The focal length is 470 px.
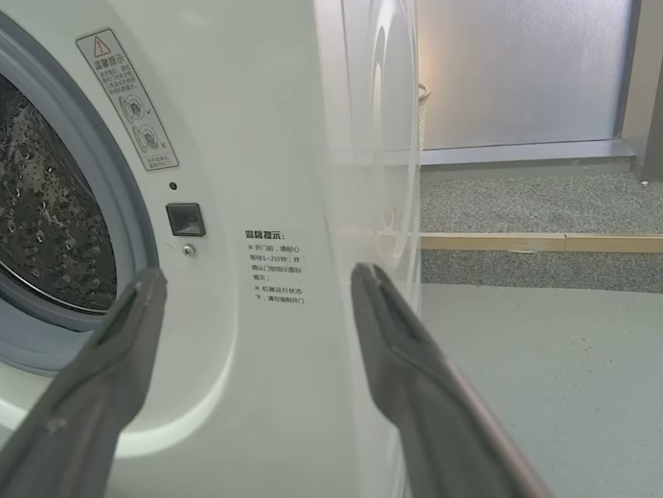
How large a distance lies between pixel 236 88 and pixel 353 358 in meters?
0.170

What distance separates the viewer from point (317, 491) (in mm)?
362

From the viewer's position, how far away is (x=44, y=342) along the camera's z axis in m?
0.436

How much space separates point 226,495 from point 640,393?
2.101ft

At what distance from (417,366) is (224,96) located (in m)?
0.176

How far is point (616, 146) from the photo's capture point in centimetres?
114.0

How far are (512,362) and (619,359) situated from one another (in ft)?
0.530

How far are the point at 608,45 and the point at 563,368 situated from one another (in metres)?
0.722

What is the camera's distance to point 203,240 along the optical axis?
28.8 cm

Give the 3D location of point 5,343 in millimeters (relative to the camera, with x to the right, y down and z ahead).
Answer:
(-316, 94, 422)

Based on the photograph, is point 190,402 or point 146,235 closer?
point 146,235

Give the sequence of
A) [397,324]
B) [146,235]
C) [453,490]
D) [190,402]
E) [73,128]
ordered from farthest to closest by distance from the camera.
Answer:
[190,402] → [146,235] → [73,128] → [397,324] → [453,490]

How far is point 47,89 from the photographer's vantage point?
0.253 metres

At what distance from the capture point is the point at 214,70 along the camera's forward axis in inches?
8.40

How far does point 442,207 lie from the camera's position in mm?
1061

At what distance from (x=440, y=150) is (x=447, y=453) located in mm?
1189

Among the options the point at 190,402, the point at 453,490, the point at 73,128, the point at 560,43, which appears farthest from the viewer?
the point at 560,43

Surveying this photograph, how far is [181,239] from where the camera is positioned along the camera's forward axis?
0.293 meters

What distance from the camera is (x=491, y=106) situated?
1171 mm

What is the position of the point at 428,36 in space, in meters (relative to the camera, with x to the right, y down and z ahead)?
(0.223, -0.491, 1.104)

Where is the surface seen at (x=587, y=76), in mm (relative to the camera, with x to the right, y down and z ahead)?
(568, -387, 1114)

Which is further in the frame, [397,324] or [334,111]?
[334,111]

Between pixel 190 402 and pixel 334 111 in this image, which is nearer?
pixel 334 111
